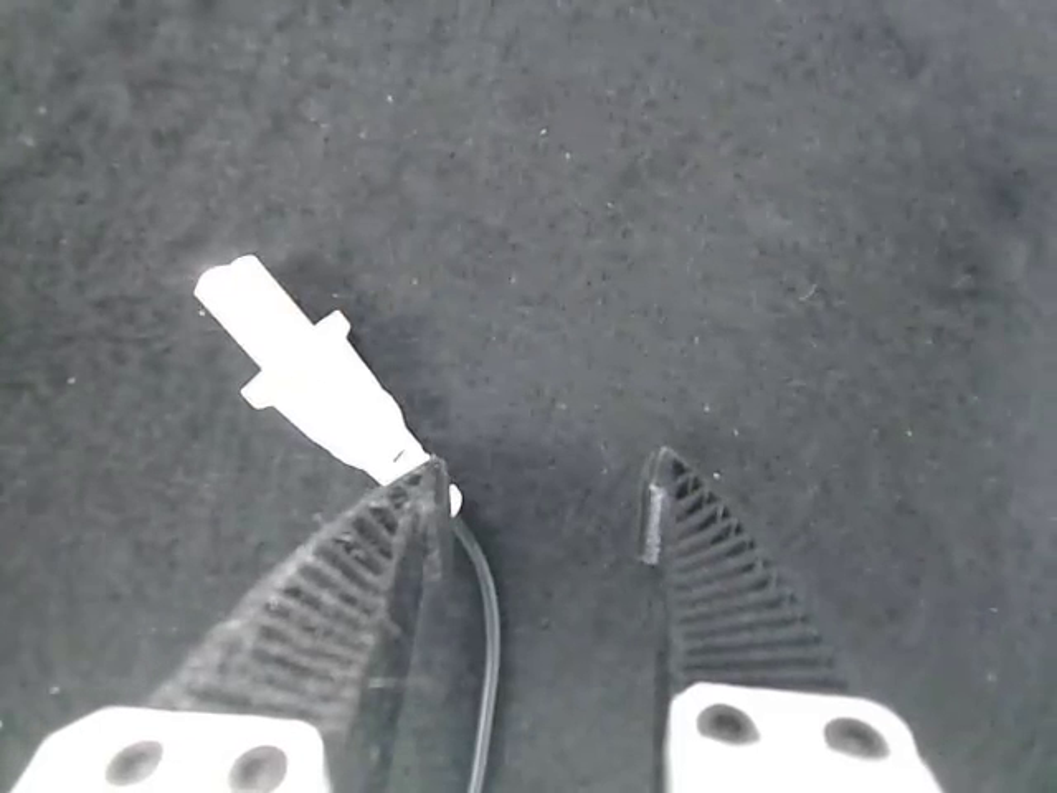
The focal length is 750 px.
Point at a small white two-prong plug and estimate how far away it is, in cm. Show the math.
Location: (316, 389)
Edges: (235, 259), (363, 471)
Size in the image = √((363 − 235)² + (471 − 259)²) = 248 px
Actual size ≈ 4.1 cm
Depth = focal length × actual size ÷ size in the image = 750 × 4.1 ÷ 248 = 12.4 cm
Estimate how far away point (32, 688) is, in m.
0.126
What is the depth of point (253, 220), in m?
0.127
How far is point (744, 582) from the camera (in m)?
0.097
